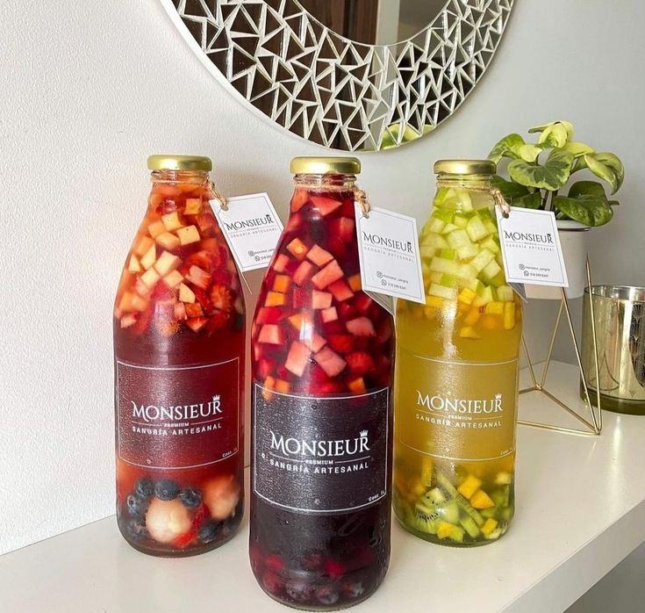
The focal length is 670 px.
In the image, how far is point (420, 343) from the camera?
2.21 feet

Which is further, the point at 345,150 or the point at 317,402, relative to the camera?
the point at 345,150

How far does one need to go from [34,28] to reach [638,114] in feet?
4.22

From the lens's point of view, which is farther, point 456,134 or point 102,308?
point 456,134

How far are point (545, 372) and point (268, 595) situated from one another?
2.37 feet

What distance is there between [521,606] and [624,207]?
43.2 inches

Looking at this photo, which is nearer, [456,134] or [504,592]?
[504,592]

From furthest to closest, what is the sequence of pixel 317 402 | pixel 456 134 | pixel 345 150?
pixel 456 134 → pixel 345 150 → pixel 317 402

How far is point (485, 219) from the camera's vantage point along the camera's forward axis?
2.16 feet

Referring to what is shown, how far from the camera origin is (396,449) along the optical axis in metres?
0.70

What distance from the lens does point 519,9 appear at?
109cm

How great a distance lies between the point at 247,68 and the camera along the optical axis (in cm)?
73

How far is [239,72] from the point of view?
72cm

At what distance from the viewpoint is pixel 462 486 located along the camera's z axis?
66 centimetres

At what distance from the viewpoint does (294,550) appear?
1.82 ft

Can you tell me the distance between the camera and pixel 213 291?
2.04 ft

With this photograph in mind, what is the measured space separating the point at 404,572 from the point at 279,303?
281mm

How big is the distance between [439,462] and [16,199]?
464mm

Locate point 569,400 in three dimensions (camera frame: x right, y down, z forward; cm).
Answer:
(41, 16, 111)

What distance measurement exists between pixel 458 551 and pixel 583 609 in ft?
3.17

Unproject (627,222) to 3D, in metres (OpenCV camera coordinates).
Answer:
(0.67, -0.18, 1.47)

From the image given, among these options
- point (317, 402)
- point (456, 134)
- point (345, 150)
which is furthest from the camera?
point (456, 134)

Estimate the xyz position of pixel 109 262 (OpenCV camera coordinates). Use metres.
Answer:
(-0.21, -0.04, 0.67)
